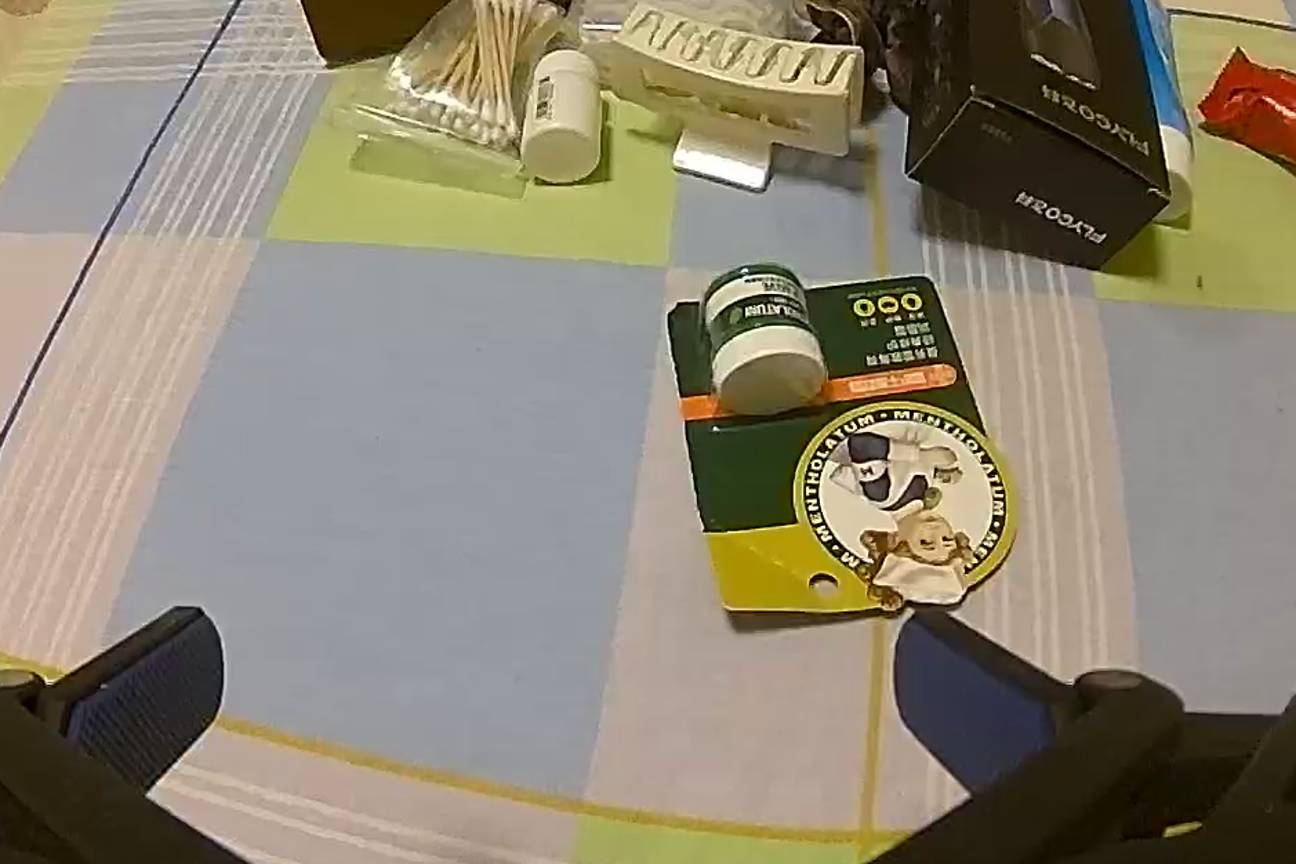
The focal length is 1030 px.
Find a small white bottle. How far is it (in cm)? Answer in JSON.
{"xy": [562, 116], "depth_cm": 34.2}
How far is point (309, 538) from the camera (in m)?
0.293
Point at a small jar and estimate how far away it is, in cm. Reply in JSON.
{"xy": [766, 337], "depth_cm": 28.3}
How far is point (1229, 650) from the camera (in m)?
0.241
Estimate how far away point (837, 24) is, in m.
0.347
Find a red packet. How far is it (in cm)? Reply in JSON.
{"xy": [1284, 127], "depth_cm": 32.9}
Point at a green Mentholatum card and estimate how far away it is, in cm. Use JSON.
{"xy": [835, 458], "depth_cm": 28.9}
